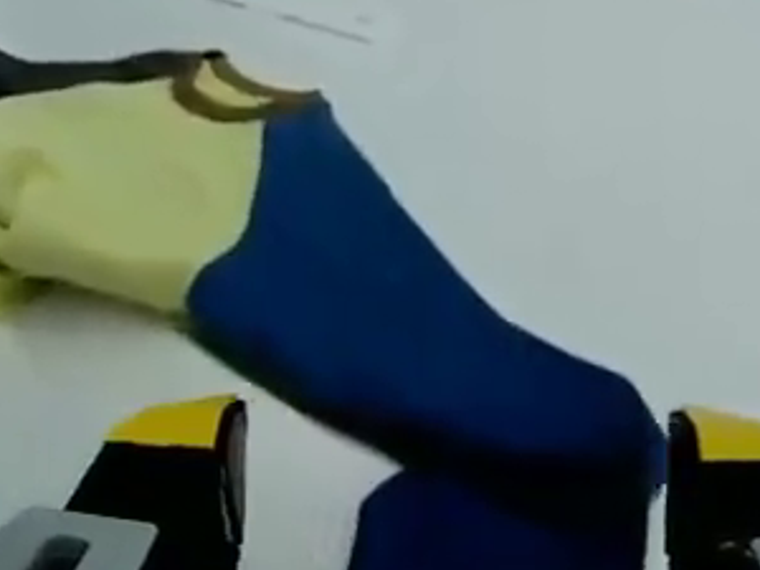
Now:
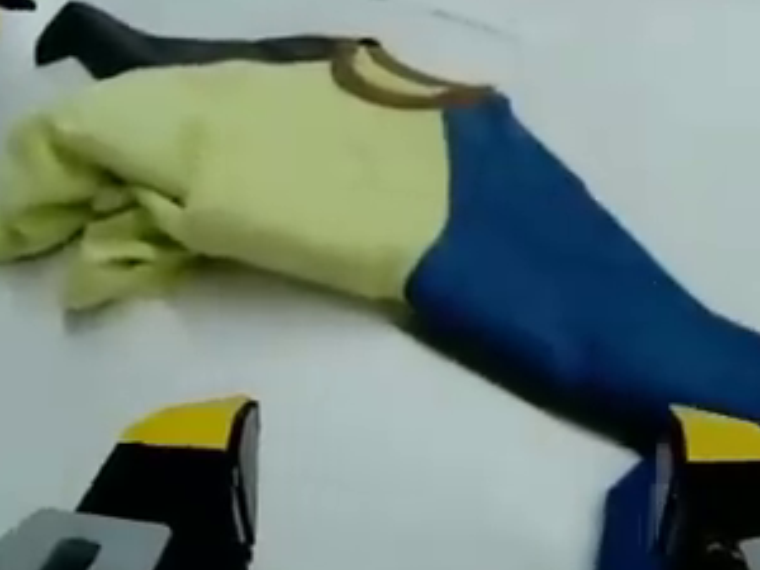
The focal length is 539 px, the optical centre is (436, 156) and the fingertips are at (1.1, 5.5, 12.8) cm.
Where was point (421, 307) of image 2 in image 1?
[203, 319]
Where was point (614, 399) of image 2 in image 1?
[378, 406]
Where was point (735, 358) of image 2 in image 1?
[511, 366]
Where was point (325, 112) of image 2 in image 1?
[158, 129]
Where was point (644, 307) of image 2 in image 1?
[423, 313]
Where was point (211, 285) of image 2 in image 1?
[45, 304]
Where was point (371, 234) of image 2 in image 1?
[169, 249]
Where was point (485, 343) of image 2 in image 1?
[261, 353]
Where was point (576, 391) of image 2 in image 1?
[342, 399]
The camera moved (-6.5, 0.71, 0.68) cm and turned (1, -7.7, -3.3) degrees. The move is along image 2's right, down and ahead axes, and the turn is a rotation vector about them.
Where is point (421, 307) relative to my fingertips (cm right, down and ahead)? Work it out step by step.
Match in image 1: (203, 319)
Lens distortion: too large to triangulate
Estimated depth: about 19.8 cm
Right of the camera: about -0.6 cm
Down from the camera: about 5.7 cm
From the fingertips = (right, down, depth) - fingertips = (-0.6, 5.7, 19.8) - (1.1, 5.5, 12.8) = (-1.7, 0.2, 7.0) cm
Would closing now pinch that exact spot? no
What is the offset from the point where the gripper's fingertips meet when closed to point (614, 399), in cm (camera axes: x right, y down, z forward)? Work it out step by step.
Match in image 1: (378, 406)
Lens distortion: too large to triangulate
Estimated depth: about 16.5 cm
Right of the camera: about 6.1 cm
Down from the camera: about 8.3 cm
From the fingertips = (right, down, depth) - fingertips = (6.1, 8.3, 16.5) - (1.1, 5.5, 12.8) = (5.0, 2.8, 3.7) cm
Would closing now pinch that exact spot? no
